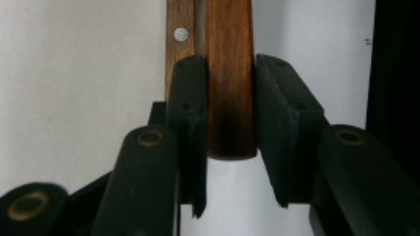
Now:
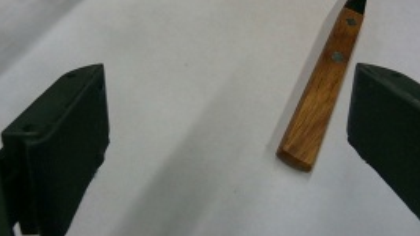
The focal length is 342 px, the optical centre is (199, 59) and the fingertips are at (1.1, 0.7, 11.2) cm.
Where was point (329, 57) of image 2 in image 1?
[172, 36]
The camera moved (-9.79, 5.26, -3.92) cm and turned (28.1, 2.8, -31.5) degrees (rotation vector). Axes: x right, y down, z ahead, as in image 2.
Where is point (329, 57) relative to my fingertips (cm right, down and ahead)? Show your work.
Same point in image 1: (172, 36)
Lens distortion: small
Without the rotation = (172, 36) rotated by (-28.1, -2.8, 31.5) degrees = (122, 187)
Parallax in x = 122 − 329 = -207 px
Pixels from centre = 122 − 199 = -77 px
Depth = (focal length × move right − pixels from centre × move ahead) / parallax = (342 × (-9.79) − (-77) × (-3.92)) / (-207) = (-3348.18 − 301.84) / (-207) = -3650.02 / (-207) = 17.6 cm
Right of the camera = (x − centre x) × depth / focal length = (329 − 199) × 17.6 / 342 = 6.7 cm
Down from the camera = (y − centre y) × depth / focal length = (57 − 59) × 17.6 / 342 = -0.1 cm
Offset = (right, down, depth) − fingertips = (6.7, -0.1, 17.6) − (1.1, 0.7, 11.2) = (5.6, -0.8, 6.4) cm
Would the fingertips close on that exact spot? no
